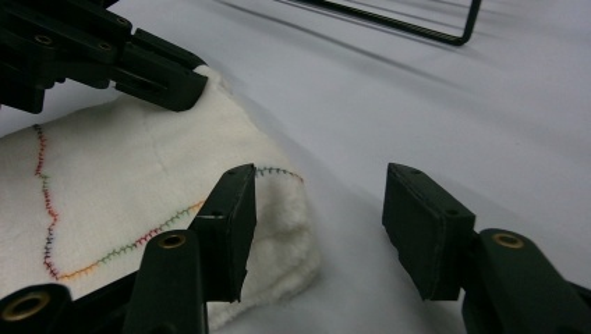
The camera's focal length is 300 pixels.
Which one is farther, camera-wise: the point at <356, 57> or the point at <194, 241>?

the point at <356, 57>

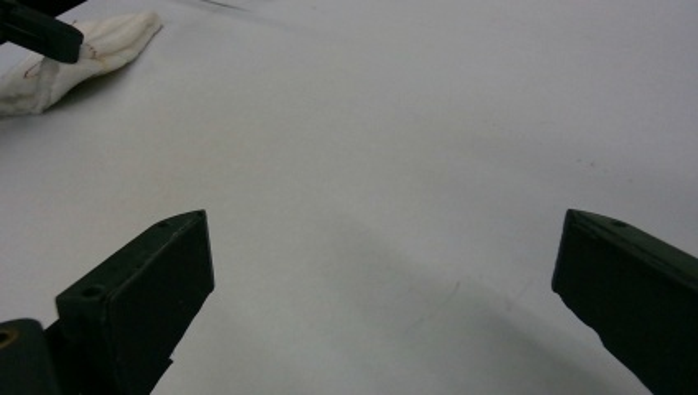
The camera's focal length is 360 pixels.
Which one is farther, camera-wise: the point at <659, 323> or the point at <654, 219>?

the point at <654, 219>

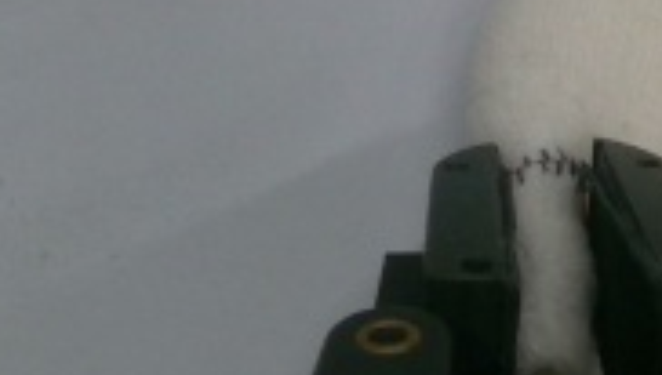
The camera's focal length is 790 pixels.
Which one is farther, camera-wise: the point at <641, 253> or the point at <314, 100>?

the point at <314, 100>

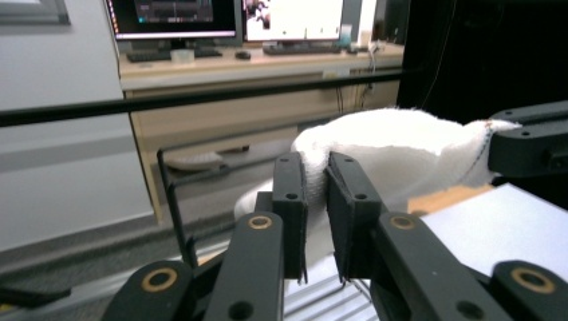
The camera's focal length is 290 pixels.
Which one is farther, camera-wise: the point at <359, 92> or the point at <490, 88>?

the point at <359, 92>

